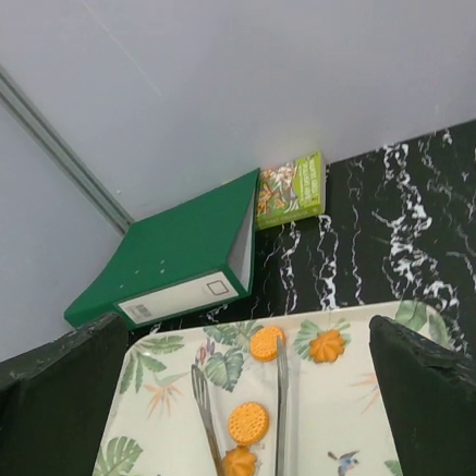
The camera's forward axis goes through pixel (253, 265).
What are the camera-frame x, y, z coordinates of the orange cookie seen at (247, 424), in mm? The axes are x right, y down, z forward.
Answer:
(-6, 175, 466)
